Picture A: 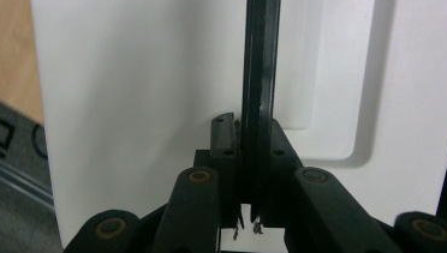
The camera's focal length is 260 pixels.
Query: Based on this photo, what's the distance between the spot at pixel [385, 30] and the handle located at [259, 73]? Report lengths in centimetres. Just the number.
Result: 9.5
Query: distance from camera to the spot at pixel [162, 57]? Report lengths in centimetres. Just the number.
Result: 14.5
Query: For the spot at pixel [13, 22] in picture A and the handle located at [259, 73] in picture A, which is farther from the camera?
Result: spot at pixel [13, 22] in picture A
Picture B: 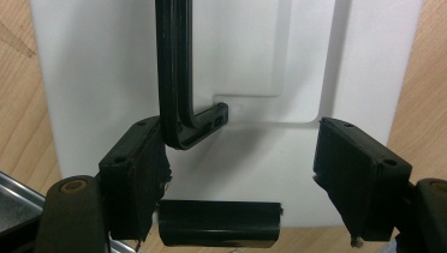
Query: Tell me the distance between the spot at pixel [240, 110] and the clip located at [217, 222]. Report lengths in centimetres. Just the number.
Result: 6.4
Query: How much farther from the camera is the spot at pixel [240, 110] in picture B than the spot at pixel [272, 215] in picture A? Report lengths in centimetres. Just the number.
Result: 5.5
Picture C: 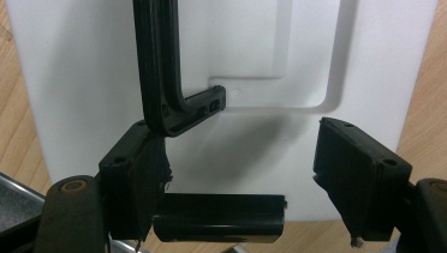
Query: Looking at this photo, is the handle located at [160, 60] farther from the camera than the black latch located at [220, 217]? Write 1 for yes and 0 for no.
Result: 0
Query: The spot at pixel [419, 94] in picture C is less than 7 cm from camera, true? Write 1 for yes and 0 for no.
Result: 0
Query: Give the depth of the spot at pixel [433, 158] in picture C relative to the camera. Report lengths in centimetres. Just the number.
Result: 15.7
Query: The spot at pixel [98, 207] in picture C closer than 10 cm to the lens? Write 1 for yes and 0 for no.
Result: 1
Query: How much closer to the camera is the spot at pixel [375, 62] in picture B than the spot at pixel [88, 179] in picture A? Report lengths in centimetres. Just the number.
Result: 4.1
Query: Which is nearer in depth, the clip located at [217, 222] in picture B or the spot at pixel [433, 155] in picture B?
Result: clip located at [217, 222] in picture B
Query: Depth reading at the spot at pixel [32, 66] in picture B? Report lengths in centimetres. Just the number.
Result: 14.8
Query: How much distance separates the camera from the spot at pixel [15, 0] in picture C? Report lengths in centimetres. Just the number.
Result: 10.5
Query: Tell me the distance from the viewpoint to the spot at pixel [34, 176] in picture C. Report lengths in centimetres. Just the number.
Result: 16.2
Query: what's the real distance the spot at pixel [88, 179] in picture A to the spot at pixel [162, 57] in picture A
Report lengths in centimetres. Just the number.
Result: 9.4
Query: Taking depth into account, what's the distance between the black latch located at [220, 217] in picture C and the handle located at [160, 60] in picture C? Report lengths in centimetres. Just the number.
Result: 9.4
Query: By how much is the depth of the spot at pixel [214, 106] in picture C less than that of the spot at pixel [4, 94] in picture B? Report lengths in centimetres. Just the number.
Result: 4.0
